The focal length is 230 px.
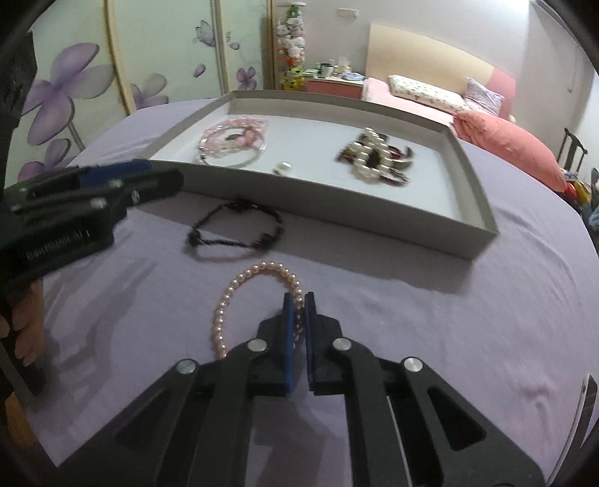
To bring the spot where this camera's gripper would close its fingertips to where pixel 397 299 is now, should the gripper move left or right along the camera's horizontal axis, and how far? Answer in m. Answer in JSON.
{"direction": "right", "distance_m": 0.059}

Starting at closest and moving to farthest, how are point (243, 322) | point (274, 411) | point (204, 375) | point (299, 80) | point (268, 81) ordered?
point (204, 375)
point (274, 411)
point (243, 322)
point (299, 80)
point (268, 81)

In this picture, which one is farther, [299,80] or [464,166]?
[299,80]

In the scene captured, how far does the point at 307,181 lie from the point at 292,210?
32 mm

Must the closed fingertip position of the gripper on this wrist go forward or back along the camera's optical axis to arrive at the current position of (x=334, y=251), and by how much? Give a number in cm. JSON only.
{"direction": "forward", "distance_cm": 2.1}

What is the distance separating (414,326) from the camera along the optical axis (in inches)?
4.62

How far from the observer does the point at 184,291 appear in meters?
0.13

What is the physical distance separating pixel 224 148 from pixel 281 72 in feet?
6.72

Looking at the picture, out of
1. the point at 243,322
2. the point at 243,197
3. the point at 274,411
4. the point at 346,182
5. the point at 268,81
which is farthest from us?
the point at 268,81

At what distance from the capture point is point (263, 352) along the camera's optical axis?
0.07 m

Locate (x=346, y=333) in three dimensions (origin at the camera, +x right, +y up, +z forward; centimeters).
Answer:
(2.6, -4.9, 11.7)

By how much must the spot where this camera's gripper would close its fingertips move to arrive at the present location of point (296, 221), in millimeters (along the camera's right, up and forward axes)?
(-3, 53, 36)

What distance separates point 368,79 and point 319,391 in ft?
6.83

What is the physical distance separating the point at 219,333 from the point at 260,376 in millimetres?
58

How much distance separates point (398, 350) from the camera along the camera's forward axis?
0.359 feet

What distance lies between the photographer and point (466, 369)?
0.10 m

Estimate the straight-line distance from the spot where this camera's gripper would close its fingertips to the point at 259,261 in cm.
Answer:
4.0

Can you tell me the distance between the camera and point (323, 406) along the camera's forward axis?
3.66 inches

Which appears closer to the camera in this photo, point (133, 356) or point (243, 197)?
point (133, 356)

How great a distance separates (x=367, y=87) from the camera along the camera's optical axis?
1.37 m

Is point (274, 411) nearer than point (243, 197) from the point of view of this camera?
Yes

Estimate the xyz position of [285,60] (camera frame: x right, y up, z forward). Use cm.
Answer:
(-11.9, 160.1, 153.2)

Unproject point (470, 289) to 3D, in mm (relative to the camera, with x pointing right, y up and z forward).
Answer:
(124, -32, 130)

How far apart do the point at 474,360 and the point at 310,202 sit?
153mm

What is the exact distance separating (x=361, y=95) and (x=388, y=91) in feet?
0.73

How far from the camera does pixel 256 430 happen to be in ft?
0.28

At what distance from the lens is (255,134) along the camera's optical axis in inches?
9.00
